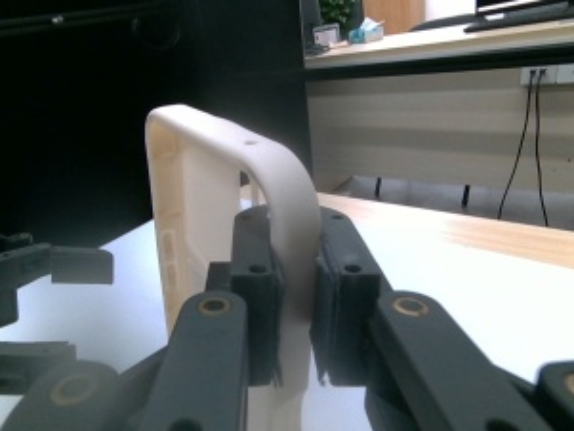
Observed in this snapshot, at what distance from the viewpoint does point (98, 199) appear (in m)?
1.356

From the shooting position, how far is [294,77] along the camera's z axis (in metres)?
1.320

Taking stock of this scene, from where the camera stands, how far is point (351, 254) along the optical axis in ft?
0.279

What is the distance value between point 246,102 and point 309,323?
144.6cm

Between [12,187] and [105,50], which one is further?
[105,50]

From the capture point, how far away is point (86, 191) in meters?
1.320

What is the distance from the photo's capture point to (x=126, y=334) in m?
0.361

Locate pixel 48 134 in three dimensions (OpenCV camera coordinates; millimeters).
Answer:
(-722, -246, 1194)

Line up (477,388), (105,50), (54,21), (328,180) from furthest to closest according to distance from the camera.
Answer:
(328,180) → (105,50) → (54,21) → (477,388)

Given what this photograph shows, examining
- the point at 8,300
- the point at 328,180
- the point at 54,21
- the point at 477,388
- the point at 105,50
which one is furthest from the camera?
the point at 328,180

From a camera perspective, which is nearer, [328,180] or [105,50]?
[105,50]

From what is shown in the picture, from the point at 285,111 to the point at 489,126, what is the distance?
0.659 m

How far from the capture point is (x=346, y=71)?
121.2cm

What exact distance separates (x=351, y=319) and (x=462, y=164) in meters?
1.540

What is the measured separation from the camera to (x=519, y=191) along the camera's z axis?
1.458 metres

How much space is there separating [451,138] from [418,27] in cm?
85.5

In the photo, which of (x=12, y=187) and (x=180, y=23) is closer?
(x=12, y=187)

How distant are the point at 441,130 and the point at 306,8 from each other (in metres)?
1.008

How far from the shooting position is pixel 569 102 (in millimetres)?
1238

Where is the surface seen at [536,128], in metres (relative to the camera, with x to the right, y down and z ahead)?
(0.751, -0.263, 1.310)

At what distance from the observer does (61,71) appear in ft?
3.925

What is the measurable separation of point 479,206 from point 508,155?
0.408m

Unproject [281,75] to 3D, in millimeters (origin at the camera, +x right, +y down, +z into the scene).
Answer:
(-21, -455, 1346)
